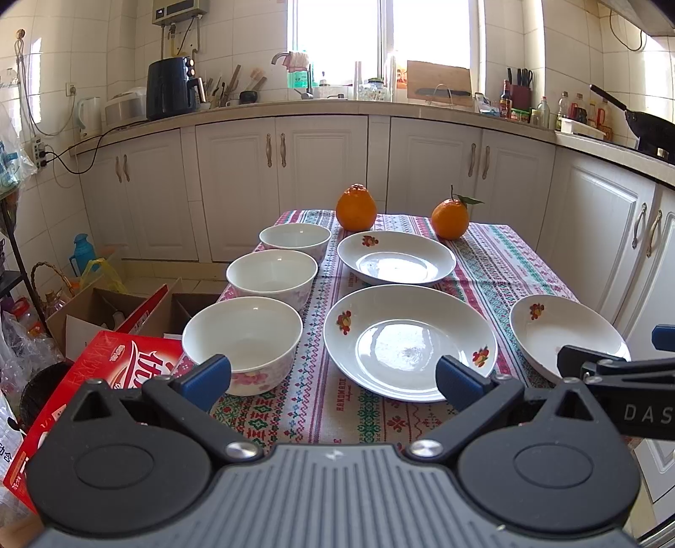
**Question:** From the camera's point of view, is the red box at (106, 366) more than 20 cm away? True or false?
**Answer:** true

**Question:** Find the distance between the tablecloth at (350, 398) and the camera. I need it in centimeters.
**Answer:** Looking through the camera, the tablecloth at (350, 398) is about 27.1 cm away.

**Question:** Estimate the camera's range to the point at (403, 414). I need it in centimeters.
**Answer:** The distance from the camera to the point at (403, 414) is 25.3 cm.

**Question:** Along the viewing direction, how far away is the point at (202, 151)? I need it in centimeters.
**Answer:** The photo places the point at (202, 151) at a depth of 120.6 cm.

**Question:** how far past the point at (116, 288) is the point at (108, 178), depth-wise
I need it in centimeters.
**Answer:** Depth-wise, the point at (108, 178) exceeds the point at (116, 288) by 20.2 cm.

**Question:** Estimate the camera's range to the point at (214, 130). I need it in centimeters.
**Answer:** Seen from the camera, the point at (214, 130) lies at a depth of 115.3 cm.

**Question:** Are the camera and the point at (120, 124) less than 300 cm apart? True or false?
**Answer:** true

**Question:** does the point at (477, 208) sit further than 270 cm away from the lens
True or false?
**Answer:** false

